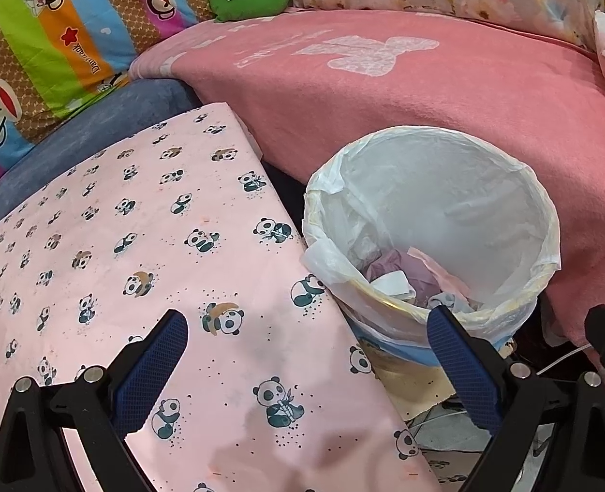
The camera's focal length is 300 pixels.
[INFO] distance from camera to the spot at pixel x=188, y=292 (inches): 9.2
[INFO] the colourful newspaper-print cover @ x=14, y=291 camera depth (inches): No colourful newspaper-print cover in view
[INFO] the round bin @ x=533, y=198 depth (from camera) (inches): 9.0
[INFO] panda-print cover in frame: Yes
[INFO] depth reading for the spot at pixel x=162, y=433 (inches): 6.4
